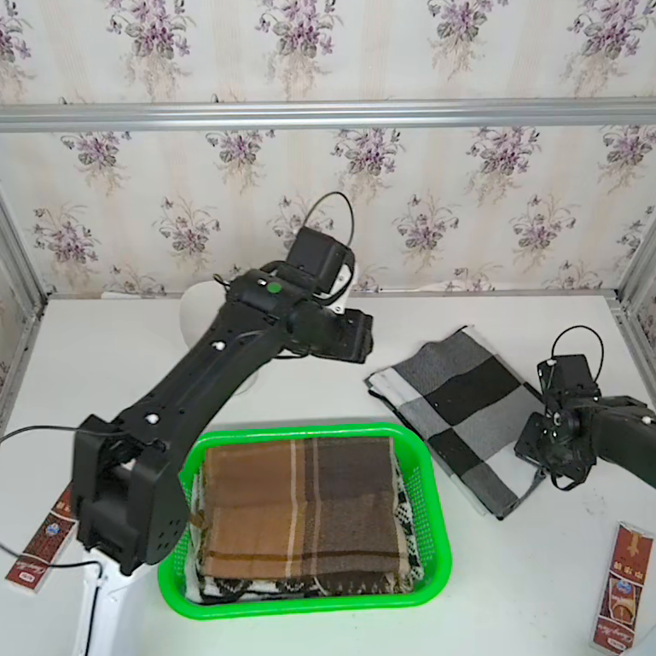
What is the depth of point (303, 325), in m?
0.647
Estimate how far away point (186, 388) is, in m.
0.564
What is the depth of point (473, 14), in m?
0.893
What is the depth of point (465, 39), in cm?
92.1
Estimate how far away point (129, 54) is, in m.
0.918
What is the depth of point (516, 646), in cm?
82.2
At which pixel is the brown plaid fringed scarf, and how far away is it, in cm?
(328, 513), 84.1 cm
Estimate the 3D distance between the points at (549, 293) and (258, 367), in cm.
85.2
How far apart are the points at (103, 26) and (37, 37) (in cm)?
9.7
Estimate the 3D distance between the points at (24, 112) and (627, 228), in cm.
106.5
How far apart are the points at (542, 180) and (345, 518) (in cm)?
68.4
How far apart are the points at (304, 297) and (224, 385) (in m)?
0.134
